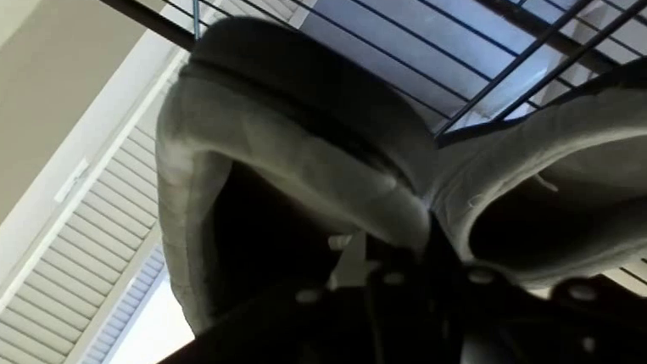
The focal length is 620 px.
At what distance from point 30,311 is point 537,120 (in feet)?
4.489

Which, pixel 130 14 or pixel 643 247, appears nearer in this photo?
pixel 643 247

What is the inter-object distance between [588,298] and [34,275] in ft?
4.815

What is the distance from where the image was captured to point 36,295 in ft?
4.562

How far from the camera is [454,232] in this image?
1.094 feet

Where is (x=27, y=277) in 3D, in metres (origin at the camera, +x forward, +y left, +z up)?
(1.381, 0.672, -0.216)

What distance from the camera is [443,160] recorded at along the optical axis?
37.4cm

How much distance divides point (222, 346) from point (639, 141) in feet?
0.772

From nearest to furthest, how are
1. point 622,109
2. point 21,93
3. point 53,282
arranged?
point 622,109, point 21,93, point 53,282

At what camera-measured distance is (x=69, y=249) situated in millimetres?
1440

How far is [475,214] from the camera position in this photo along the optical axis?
0.325 meters

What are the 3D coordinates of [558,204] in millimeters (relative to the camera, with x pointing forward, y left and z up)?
(343, -126, -12)

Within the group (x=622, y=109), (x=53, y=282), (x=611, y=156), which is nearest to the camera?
(x=622, y=109)

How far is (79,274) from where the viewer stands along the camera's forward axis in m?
1.450

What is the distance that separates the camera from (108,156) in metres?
1.476

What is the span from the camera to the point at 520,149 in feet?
0.979

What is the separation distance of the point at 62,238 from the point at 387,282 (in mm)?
1453

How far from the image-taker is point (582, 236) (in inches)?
12.87

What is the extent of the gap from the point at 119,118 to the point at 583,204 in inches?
49.63

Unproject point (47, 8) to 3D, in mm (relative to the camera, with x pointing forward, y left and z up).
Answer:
(1236, 564, 353)

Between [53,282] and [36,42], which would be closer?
[36,42]

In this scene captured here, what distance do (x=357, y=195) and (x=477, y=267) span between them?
0.029 metres
